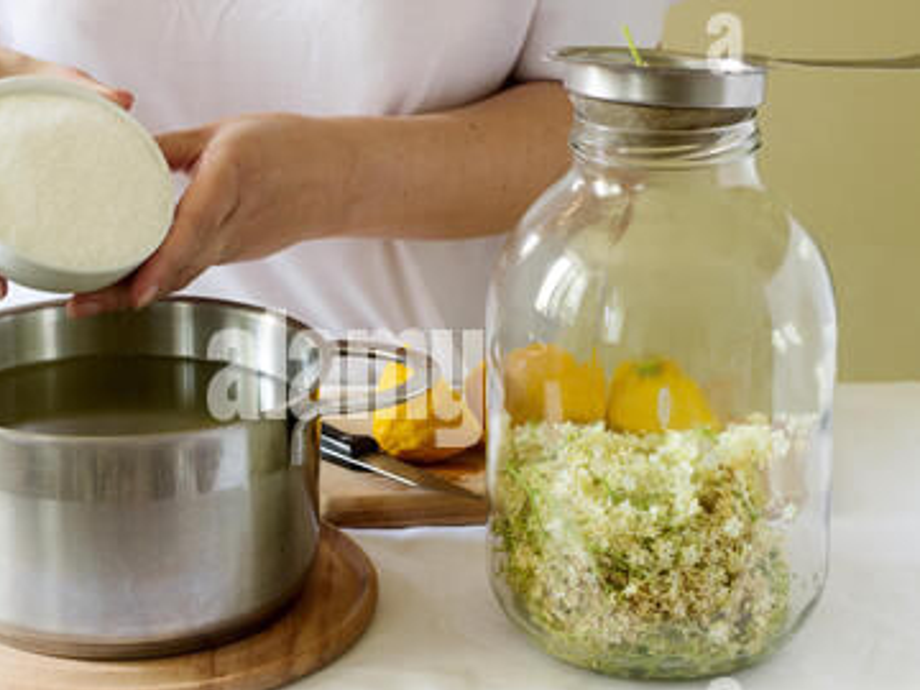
* **the large glass jar @ (658, 387) span:** 10.7 inches
* **the stainless steel pot @ (121, 489) depth estimate:** 37.1 inches
* **the large glass jar @ (658, 387) width (real):** 5.9 inches
* **the white ceramic bowl @ (14, 256) camera range:** 38.4 inches
